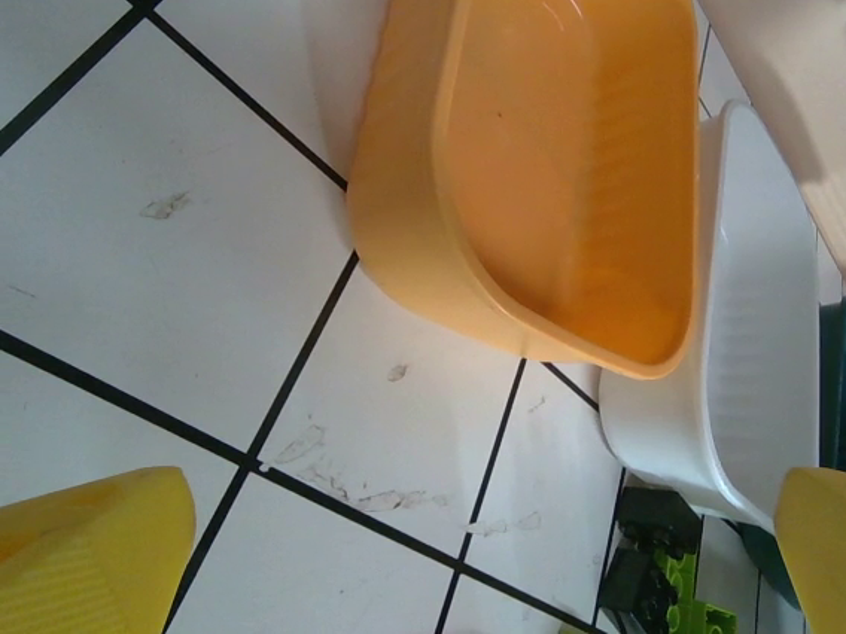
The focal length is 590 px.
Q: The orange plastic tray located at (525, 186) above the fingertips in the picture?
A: yes
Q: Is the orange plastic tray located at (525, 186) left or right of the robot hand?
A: right
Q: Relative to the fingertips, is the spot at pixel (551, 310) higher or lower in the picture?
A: higher
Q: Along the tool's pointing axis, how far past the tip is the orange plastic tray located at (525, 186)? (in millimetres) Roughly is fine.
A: 213
